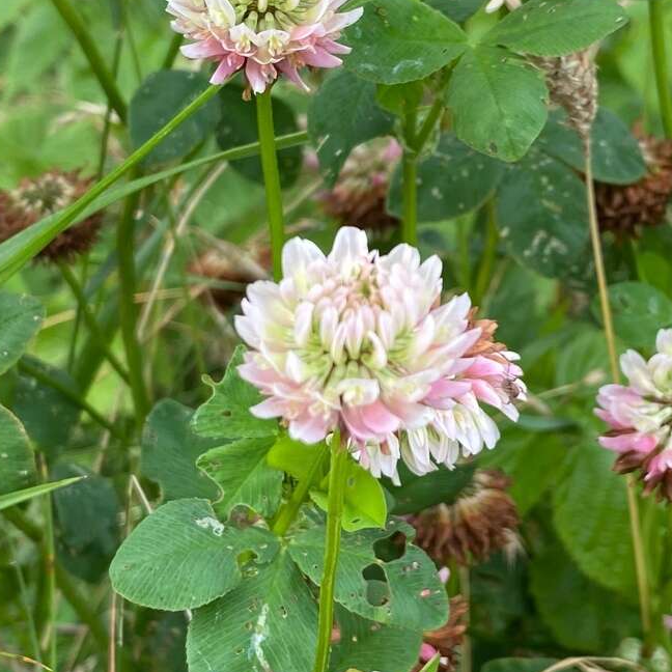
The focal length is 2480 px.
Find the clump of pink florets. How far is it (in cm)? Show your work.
Position in the image: (374, 358)
Opposite edges: (247, 291), (514, 419)
Size in pixels = √((514 - 247)² + (419 - 291)²) = 296 px
Actual size ≈ 2.7 cm
Distance from the camera = focal length · actual size / size in pixels = 2480 · 2.7 / 296 = 22.6 cm
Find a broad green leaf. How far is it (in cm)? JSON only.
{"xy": [253, 652], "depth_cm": 25.8}
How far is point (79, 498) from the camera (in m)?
0.34
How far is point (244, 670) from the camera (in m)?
0.26
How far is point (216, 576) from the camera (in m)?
0.26
